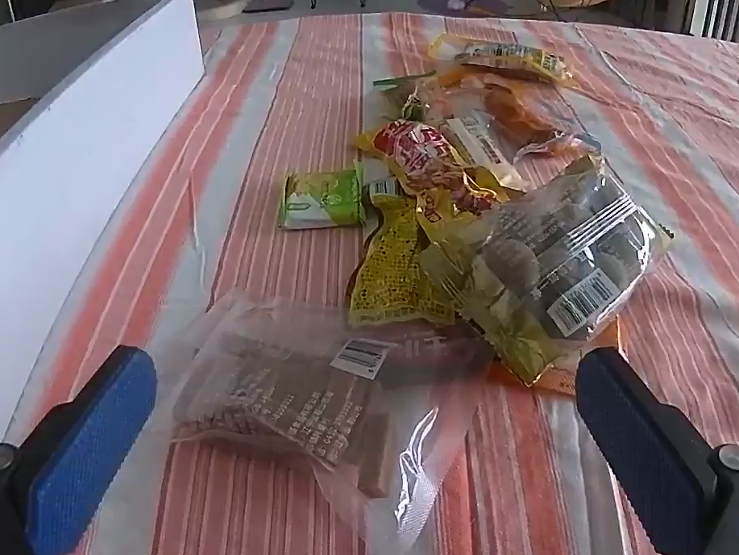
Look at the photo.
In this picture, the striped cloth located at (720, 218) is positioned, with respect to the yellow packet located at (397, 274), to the right.
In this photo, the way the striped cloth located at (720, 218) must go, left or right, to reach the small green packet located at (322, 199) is left.
